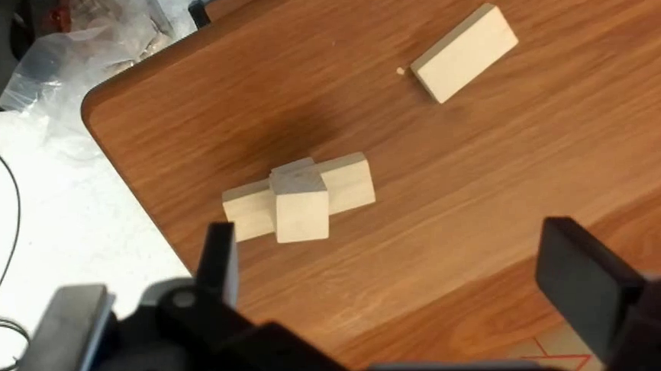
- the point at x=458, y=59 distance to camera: 342 mm
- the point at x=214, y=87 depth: 337 mm
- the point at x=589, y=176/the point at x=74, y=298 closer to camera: The point at x=74, y=298
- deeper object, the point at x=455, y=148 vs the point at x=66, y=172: The point at x=66, y=172
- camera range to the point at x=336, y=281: 405 mm
